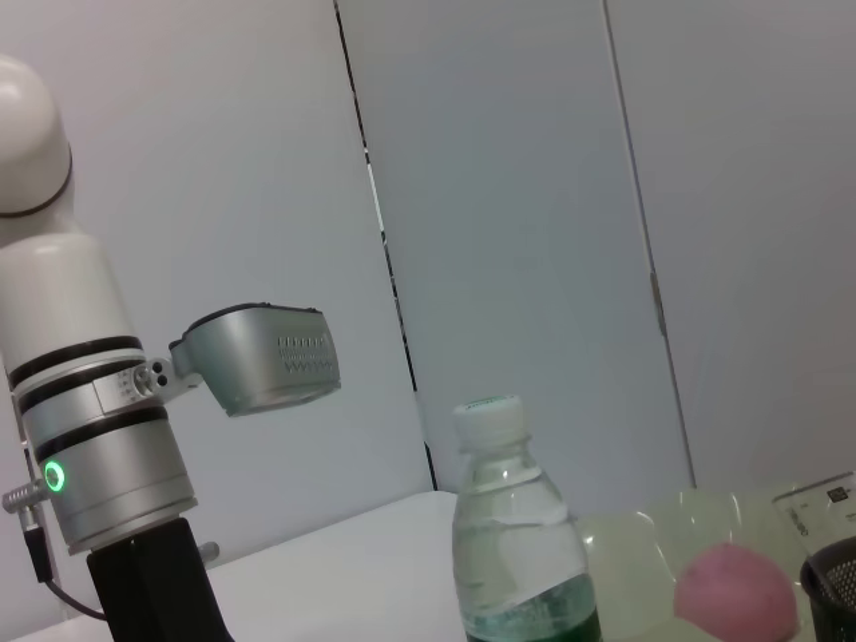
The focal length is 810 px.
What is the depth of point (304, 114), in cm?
90.1
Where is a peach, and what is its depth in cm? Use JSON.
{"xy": [734, 594], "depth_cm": 44.4}
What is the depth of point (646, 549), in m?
0.543
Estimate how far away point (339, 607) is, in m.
0.644
